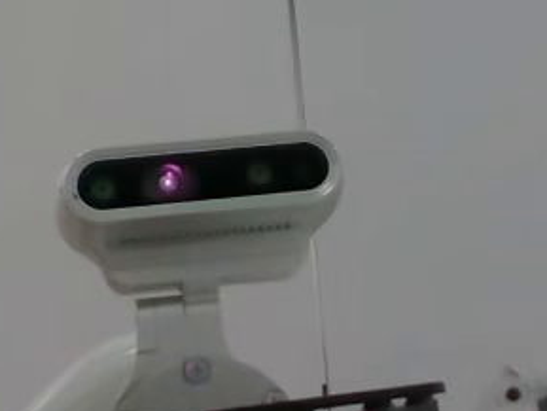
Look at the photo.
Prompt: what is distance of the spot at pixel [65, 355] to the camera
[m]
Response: 0.773 m

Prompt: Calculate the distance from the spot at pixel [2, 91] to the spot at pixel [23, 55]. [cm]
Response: 2.9 cm

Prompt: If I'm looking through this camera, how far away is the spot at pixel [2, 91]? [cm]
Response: 79.7 cm

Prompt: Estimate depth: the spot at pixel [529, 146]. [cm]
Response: 77.7 cm

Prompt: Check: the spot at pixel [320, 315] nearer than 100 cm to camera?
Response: Yes

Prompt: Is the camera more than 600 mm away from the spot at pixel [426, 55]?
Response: Yes

